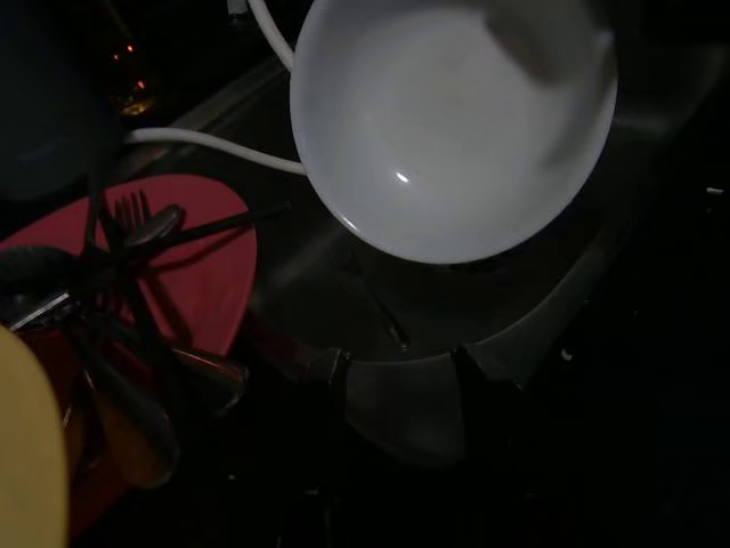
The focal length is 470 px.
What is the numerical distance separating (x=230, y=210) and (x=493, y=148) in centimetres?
13.1

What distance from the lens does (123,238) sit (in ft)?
0.83

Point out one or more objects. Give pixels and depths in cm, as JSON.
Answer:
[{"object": "spoon", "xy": [143, 228], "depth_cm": 24.1}]

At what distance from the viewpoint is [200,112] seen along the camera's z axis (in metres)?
0.42

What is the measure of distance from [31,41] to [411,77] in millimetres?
272

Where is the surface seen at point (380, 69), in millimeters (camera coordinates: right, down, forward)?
(7, -95, 211)

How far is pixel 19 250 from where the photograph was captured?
239 millimetres

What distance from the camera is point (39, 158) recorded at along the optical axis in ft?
1.11

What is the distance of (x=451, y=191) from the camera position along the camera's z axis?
0.712ft

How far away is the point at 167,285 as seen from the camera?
0.745 feet

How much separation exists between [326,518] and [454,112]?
18.6 centimetres

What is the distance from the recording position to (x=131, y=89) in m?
0.40

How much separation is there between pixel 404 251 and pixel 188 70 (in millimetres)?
366

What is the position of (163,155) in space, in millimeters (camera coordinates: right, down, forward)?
(-170, -102, 388)

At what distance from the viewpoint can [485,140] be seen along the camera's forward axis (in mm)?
208

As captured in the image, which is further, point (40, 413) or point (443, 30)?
point (443, 30)

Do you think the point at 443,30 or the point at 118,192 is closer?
the point at 443,30

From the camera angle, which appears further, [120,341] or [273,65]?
[273,65]
